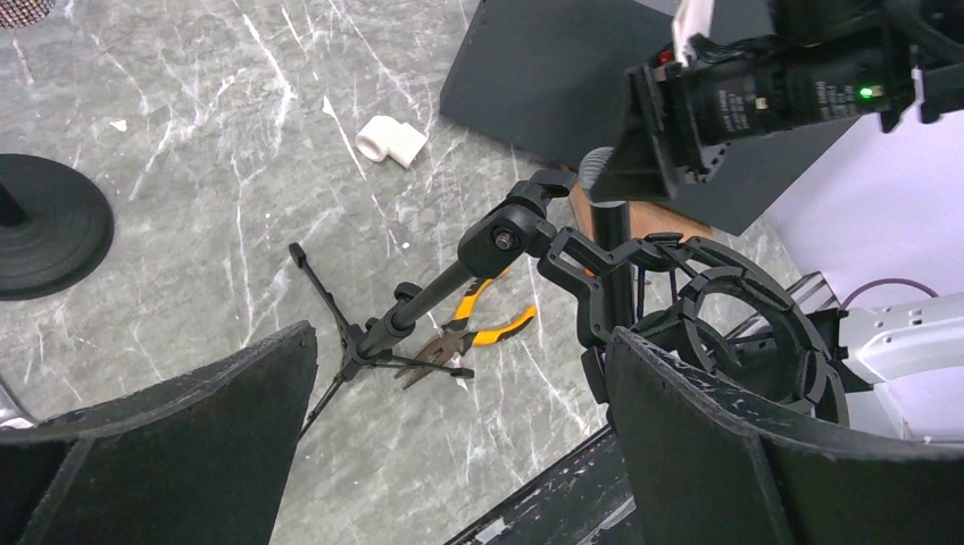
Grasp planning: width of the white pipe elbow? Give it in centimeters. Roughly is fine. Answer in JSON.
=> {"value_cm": 6}
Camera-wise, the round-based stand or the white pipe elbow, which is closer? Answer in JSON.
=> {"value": "round-based stand"}
